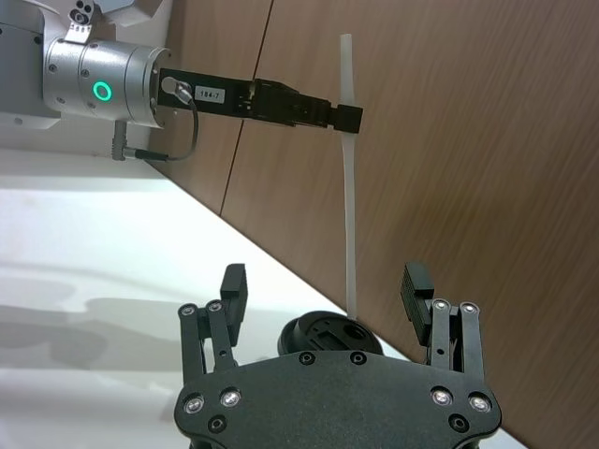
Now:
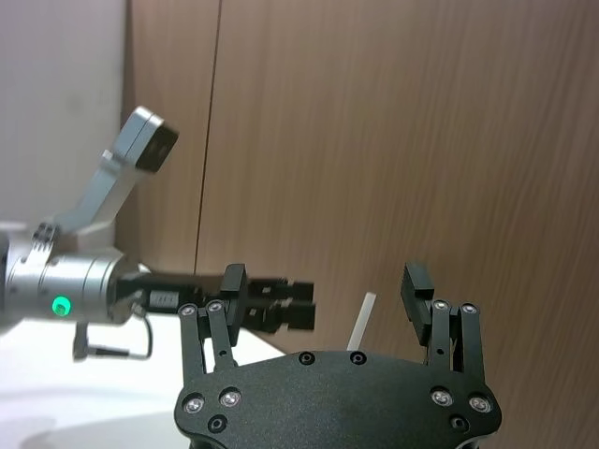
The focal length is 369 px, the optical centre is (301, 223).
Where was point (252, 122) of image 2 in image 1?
[312, 41]
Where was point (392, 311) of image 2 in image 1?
[431, 252]
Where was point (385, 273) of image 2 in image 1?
[431, 212]
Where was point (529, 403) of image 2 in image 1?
[560, 357]
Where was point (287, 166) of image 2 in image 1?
hidden
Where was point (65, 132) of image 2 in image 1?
hidden
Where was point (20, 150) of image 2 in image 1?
hidden
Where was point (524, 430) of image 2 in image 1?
[548, 382]
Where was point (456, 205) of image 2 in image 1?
[526, 148]
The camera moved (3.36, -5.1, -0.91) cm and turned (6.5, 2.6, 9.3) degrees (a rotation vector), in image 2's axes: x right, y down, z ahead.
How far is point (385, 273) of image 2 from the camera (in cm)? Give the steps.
Same point in image 1: (431, 212)
Lens distortion: small
With the camera's turn undone = (431, 212) rotated by (-6.5, -2.6, -9.3) degrees = (412, 234)
Parallax in y = 234 − 273 = -39 px
Pixels from centre = 234 − 223 = 11 px
Depth = (focal length × move down − pixels from centre × move ahead) / parallax = (369 × (-5.1) − 11 × (-0.91)) / (-39) = (-1881.9 − (-10.01)) / (-39) = -1871.89 / (-39) = 48.0 cm
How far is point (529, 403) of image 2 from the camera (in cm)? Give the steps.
Same point in image 1: (560, 357)
Lens distortion: small
With the camera's turn undone = (560, 357) rotated by (-6.5, -2.6, -9.3) degrees = (567, 357)
Parallax in y = 357 − 403 = -46 px
Pixels from centre = 357 − 223 = 134 px
Depth = (focal length × move down − pixels from centre × move ahead) / parallax = (369 × (-5.1) − 134 × (-0.91)) / (-46) = (-1881.9 − (-121.94)) / (-46) = -1759.96 / (-46) = 38.3 cm
